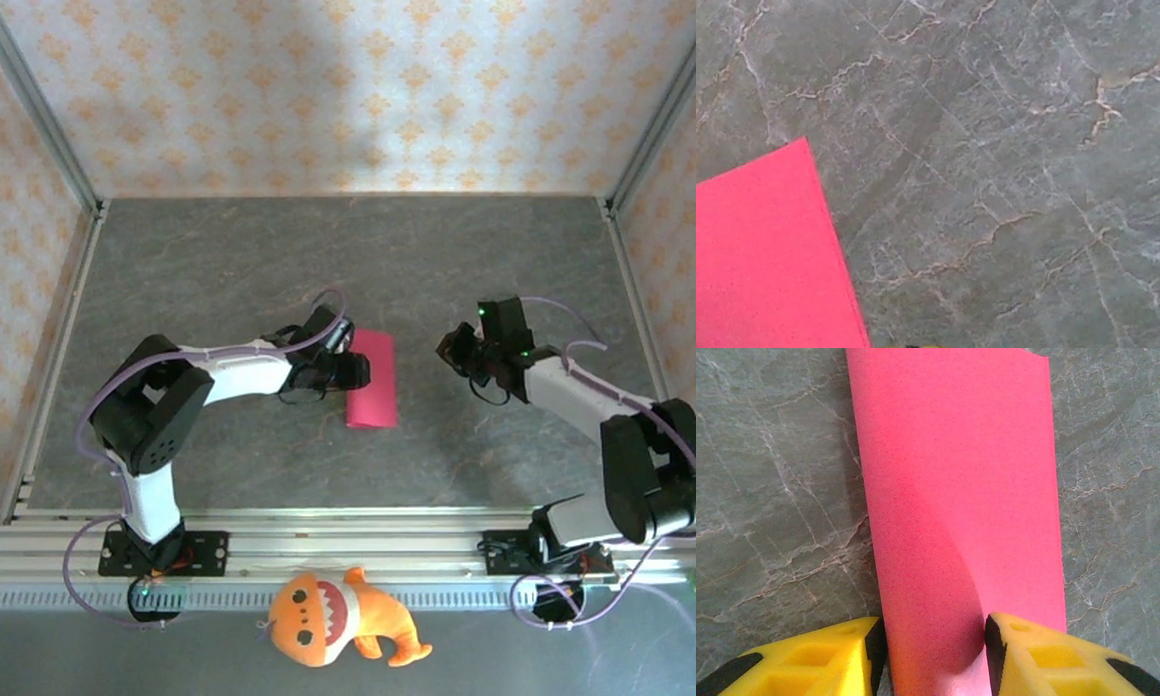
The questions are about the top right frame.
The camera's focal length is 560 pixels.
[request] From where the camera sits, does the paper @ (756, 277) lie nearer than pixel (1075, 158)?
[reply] No
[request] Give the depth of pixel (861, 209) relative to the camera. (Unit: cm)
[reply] 18.8 centimeters
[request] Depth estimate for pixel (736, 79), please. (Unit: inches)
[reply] 8.8 inches
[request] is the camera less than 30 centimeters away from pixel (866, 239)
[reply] Yes
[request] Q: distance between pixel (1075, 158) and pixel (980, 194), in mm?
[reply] 30 millimeters
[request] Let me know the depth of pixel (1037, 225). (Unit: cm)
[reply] 14.8 centimeters
